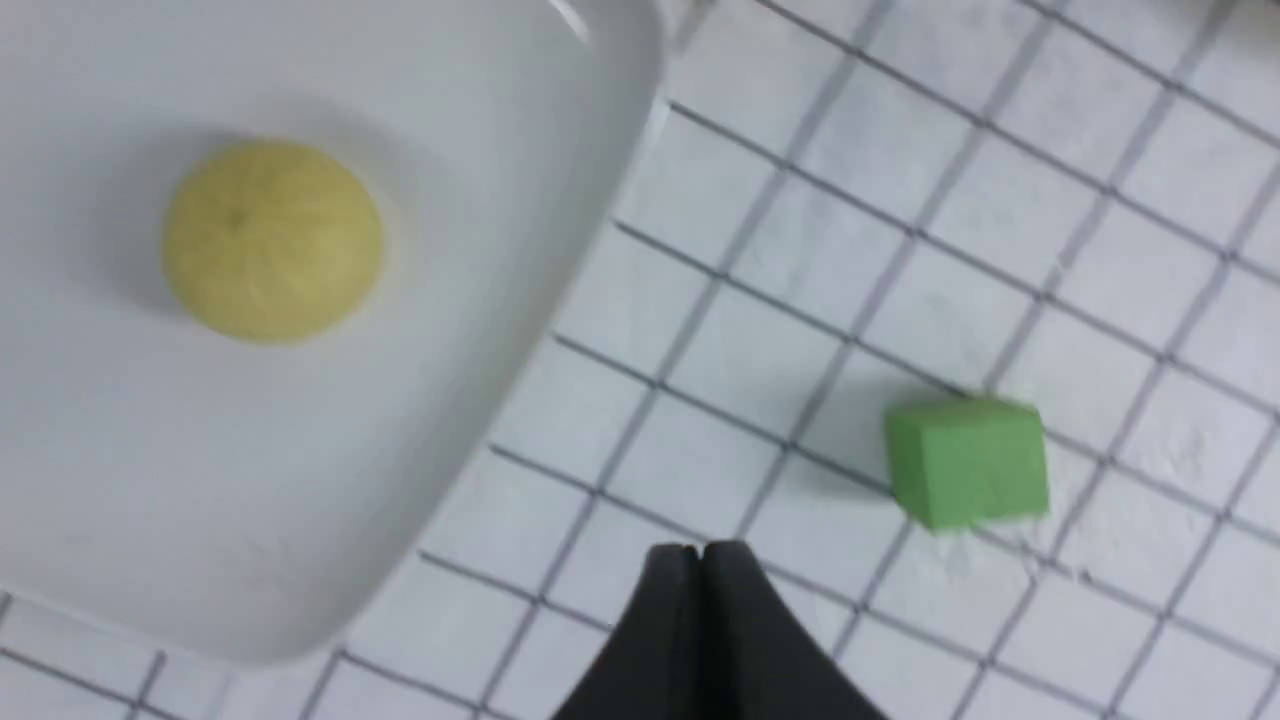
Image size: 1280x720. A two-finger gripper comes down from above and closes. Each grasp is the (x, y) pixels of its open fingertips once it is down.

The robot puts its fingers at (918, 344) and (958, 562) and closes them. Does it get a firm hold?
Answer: Yes

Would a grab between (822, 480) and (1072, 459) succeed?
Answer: Yes

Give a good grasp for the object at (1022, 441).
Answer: [[851, 550], [1044, 359]]

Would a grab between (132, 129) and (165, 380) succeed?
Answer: No

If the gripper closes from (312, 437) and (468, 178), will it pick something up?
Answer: No

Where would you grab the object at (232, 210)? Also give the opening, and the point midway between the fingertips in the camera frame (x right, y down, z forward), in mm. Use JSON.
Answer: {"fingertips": [[279, 377], [302, 108]], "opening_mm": 76, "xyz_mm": [-104, -37, 257]}

